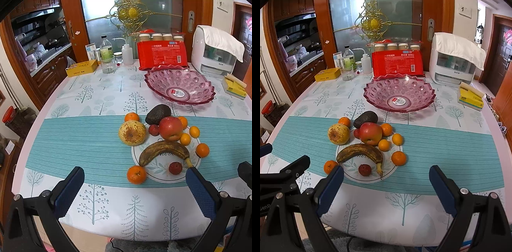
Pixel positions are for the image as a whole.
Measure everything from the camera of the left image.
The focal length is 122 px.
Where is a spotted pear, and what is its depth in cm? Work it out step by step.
Position in the image: (132, 133)
Edge pixels: (119, 137), (145, 128)
Span in the image = √((145 - 119)² + (137 - 128)²) = 28 px
Actual span ≈ 7.0 cm
Distance from the camera = focal length × actual span / span in the image = 122 × 7.0 / 28 = 30.5 cm
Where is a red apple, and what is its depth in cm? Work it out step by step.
Position in the image: (170, 128)
Edge pixels: (164, 139), (176, 117)
Span in the image = √((176 - 164)² + (139 - 117)²) = 25 px
Actual span ≈ 6.6 cm
Distance from the camera = focal length × actual span / span in the image = 122 × 6.6 / 25 = 32.2 cm
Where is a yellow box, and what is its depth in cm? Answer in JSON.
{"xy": [81, 67], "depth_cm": 58.2}
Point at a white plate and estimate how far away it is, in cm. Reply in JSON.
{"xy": [160, 175], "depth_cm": 28.2}
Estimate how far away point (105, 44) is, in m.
0.546
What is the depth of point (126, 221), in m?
0.222
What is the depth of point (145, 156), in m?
0.289
